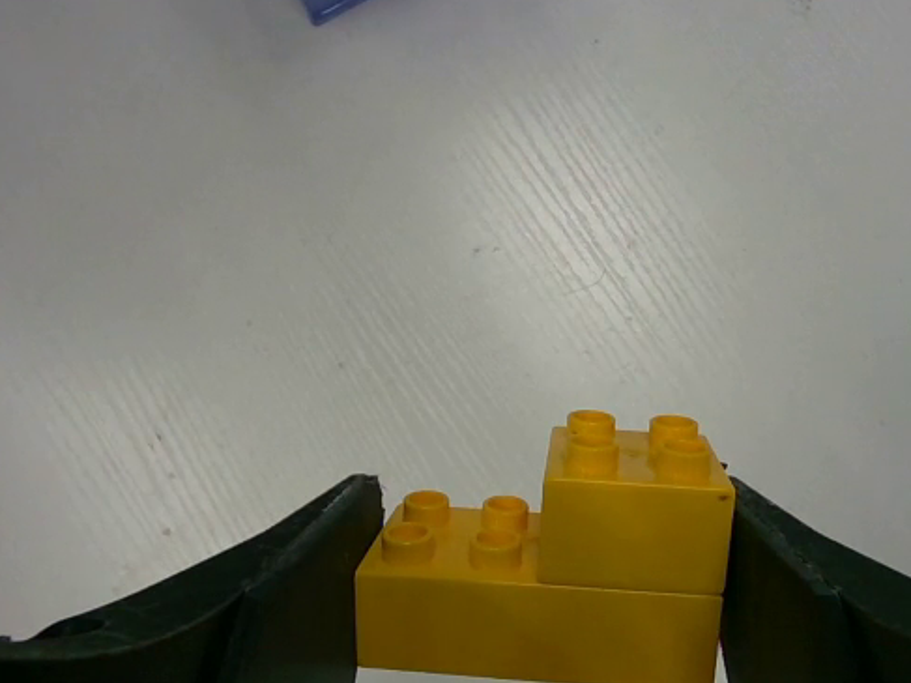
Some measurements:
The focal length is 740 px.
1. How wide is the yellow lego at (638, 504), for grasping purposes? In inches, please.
Probably around 1.2 inches.
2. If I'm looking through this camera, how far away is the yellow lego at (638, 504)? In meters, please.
It's roughly 0.122 meters from the lens.
